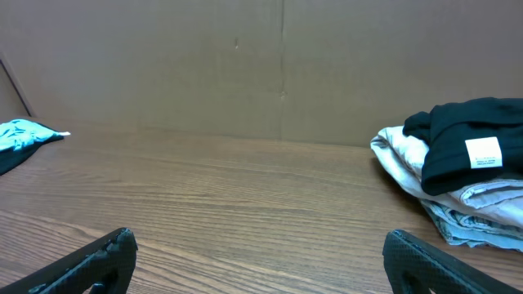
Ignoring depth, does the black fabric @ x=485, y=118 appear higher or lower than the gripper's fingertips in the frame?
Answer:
The black fabric @ x=485, y=118 is higher in the frame.
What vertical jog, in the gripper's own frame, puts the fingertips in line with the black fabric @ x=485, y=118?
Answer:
The up/down move of the end effector in its own frame that lines it up with the black fabric @ x=485, y=118 is 3.5 cm down.
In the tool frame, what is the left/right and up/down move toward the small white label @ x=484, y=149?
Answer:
In the gripper's frame, pointing the fingers straight at the small white label @ x=484, y=149 calls for a shift of 23.5 cm right and 4.7 cm down.
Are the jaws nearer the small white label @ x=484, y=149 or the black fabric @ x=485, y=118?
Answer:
Between the black fabric @ x=485, y=118 and the small white label @ x=484, y=149, the end-of-arm tool is nearest to the small white label.
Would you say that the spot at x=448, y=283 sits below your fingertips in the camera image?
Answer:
Yes.
